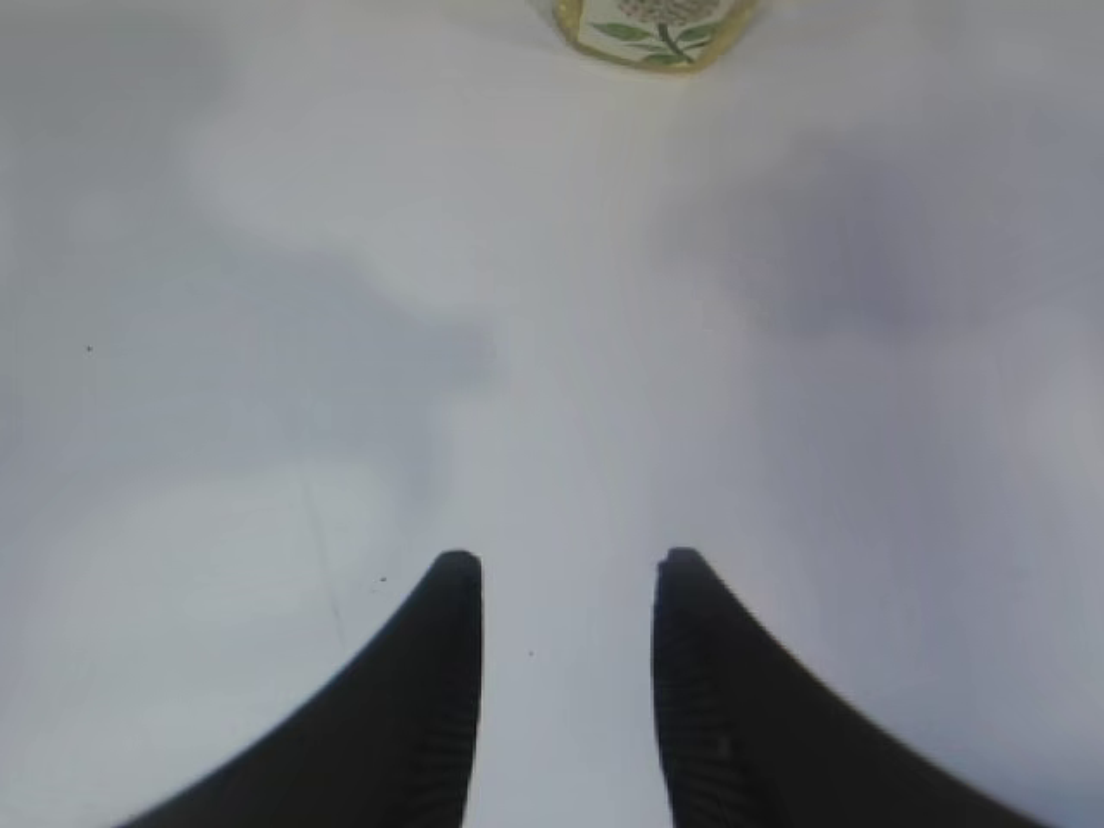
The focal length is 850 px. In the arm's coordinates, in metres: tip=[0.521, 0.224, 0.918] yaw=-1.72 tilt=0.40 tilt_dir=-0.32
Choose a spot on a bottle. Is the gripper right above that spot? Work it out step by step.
Bottle: at (661, 35)
Going straight down, the gripper lands at: (528, 496)
Offset right in the image ≈ 0.037 m
Offset up in the image ≈ 0.137 m
Image right, in the arm's axes = (cos(yaw), sin(yaw)) = (cos(-1.72), sin(-1.72)) = (-0.149, -0.989)
Image up, in the arm's axes = (-sin(yaw), cos(yaw)) = (0.989, -0.149)
Move = offset right × image right + offset up × image up = 0.037 × (-0.149, -0.989) + 0.137 × (0.989, -0.149) = (0.130, -0.057) m
New position = tip + move = (0.521, 0.224) + (0.130, -0.057) = (0.651, 0.167) m
Distance to move = √(0.130² + (-0.057)²) = 0.142 m
Lined up (within 0.02 m)? 0.142 ≥ 0.02, so no
